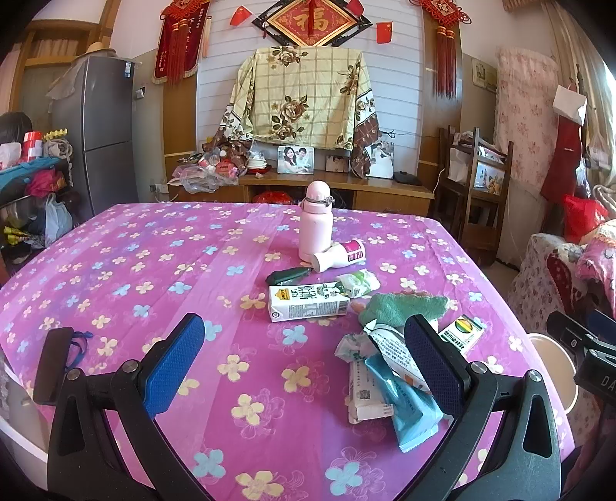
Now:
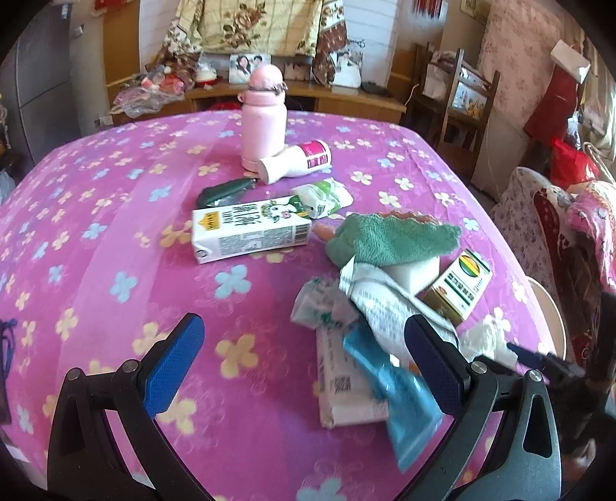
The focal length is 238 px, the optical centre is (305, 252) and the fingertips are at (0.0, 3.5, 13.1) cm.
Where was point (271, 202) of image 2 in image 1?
[323, 285]
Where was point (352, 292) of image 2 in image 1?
[372, 334]
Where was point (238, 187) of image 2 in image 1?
[298, 274]
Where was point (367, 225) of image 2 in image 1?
[385, 300]
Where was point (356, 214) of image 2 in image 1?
[378, 294]
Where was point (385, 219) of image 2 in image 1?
[397, 296]
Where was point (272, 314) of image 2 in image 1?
[321, 356]
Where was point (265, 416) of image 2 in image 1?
[311, 415]
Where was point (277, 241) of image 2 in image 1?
[326, 311]
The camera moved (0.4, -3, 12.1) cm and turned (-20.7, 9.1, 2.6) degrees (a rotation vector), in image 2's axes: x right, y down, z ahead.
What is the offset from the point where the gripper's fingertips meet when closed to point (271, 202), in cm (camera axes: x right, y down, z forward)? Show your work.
In image 1: (323, 285)
Lens distortion: too large to triangulate
Depth ≈ 24.6 cm
Right of the camera ≈ -3.6 cm
Down from the camera ≈ -5.3 cm
From the fingertips = (right, down, depth) − fingertips = (-3.6, -5.3, 24.6) − (0.0, 3.5, 13.1) = (-3.6, -8.8, 11.5) cm
Between the fingers? no
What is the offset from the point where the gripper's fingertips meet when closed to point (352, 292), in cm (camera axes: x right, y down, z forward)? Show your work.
In image 1: (372, 334)
Lens distortion: too large to triangulate
Depth ≈ 13.8 cm
Right of the camera = (x − centre x) × depth ÷ focal length = (352 − 305) × 13.8 ÷ 238 = 2.7 cm
Down from the camera = (y − centre y) × depth ÷ focal length = (292 − 252) × 13.8 ÷ 238 = 2.3 cm
From the fingertips = (right, down, depth) − fingertips = (2.7, 2.3, 13.8) − (0.0, 3.5, 13.1) = (2.7, -1.2, 0.7) cm
Between the fingers? maybe
